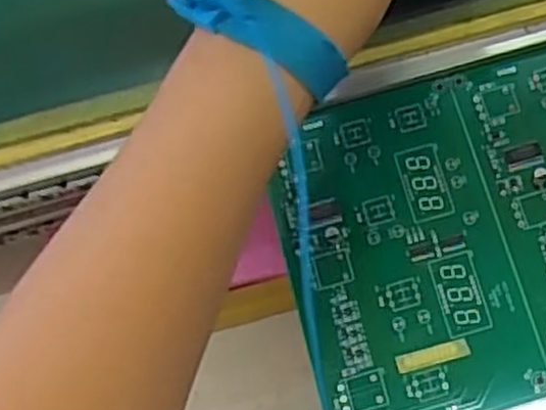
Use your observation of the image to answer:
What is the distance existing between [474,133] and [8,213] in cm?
23.8

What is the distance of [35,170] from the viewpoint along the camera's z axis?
0.434 metres

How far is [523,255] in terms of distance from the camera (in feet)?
1.158

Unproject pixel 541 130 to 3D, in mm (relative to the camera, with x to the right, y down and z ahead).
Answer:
(134, -38, 379)

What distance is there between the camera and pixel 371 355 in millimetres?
351

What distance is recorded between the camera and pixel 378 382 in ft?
1.129

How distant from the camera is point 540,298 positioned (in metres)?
0.342

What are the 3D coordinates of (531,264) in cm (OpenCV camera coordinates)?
(12.0, 2.7, 35.0)

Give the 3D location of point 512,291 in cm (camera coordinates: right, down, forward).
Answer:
(11.1, 3.9, 34.7)

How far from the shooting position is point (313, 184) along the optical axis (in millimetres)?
395

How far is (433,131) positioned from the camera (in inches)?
15.54

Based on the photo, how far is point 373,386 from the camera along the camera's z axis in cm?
34.4

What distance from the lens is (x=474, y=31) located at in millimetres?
405
